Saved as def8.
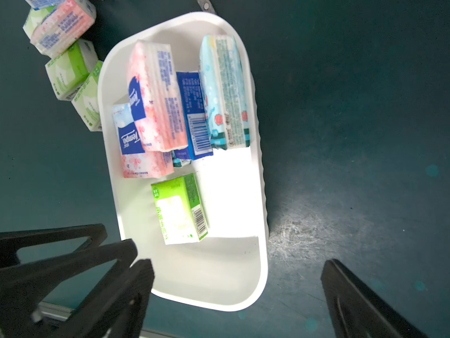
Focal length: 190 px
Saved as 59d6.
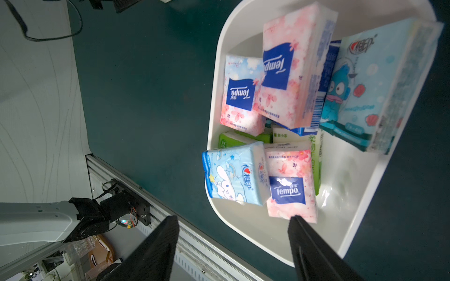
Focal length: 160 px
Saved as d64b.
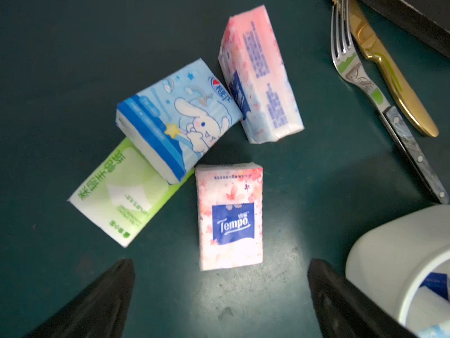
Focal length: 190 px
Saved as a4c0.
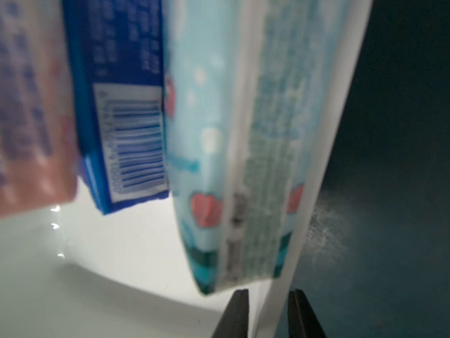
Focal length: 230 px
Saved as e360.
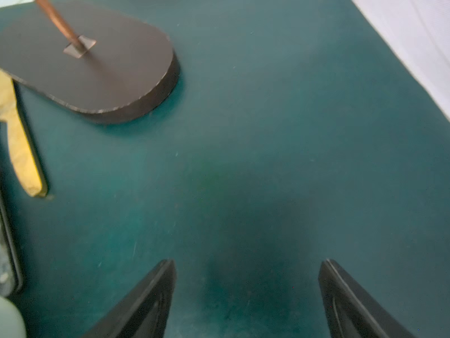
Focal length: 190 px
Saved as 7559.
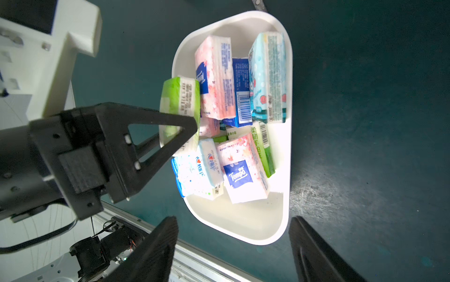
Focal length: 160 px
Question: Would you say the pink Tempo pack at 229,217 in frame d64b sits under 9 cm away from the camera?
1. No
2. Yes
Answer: 1

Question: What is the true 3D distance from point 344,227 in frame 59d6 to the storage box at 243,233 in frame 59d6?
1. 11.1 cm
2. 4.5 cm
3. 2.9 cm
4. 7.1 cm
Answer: 1

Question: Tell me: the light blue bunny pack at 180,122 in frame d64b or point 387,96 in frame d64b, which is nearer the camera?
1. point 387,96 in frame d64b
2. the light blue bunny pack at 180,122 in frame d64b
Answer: 2

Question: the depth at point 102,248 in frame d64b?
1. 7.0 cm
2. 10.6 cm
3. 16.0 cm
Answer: 3

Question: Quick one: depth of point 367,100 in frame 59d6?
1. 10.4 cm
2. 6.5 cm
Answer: 1

